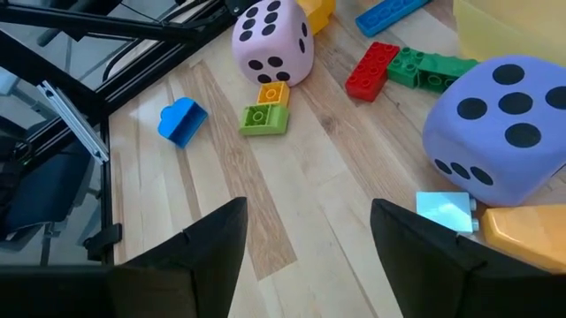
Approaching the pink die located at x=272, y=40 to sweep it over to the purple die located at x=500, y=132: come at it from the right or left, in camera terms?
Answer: left
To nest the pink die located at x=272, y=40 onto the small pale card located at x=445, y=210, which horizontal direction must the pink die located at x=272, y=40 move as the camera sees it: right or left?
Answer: right
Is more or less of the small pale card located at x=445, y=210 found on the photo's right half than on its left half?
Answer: more
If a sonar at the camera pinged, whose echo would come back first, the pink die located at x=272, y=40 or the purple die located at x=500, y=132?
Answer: the purple die
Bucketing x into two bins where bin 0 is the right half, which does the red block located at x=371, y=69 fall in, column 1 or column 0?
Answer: column 0
